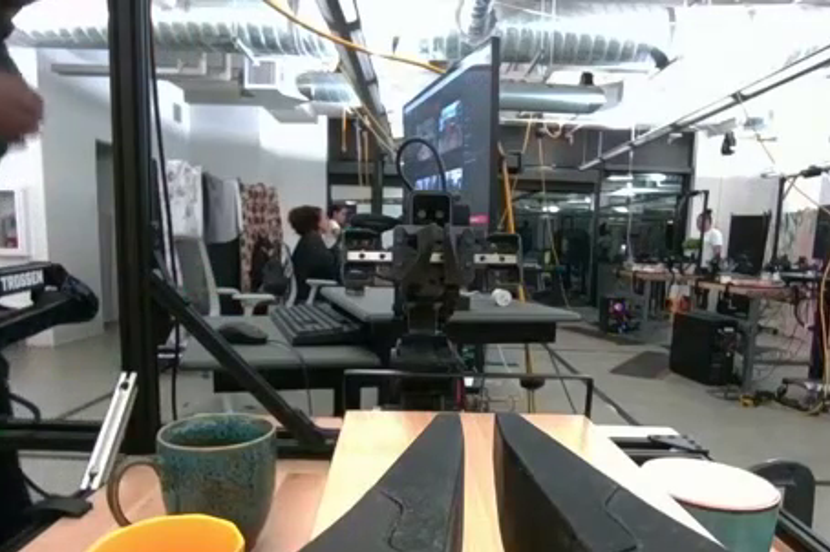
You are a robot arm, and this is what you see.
Looking across the image horizontally, which side of the gripper fingers is the blue mug @ (x=214, y=463) on?
Answer:
Left.
Is the orange mug @ (x=185, y=536) past the 70 cm mark from the gripper's fingertips when measured in a straight line? Answer yes or no.
Answer:
No.
In the photo, which way is away from the blue mug @ (x=214, y=463) for the gripper, vertically speaking?
Answer:
Up.
